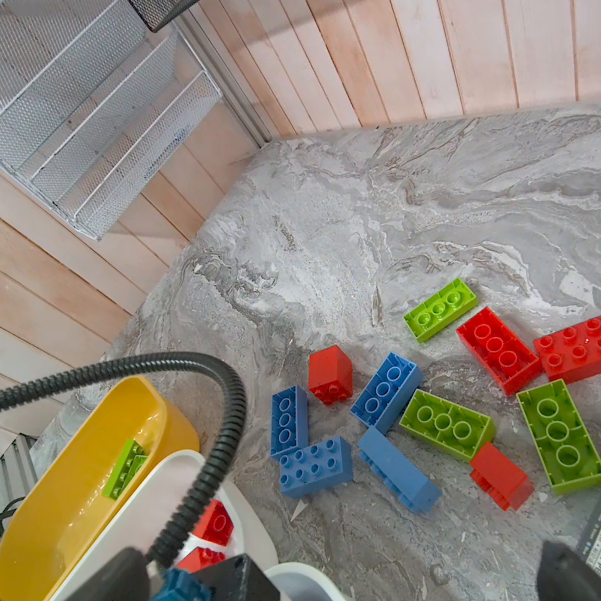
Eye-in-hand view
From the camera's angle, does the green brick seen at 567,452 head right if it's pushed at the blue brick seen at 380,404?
no
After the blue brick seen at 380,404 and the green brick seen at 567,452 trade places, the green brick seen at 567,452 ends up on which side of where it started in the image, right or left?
left
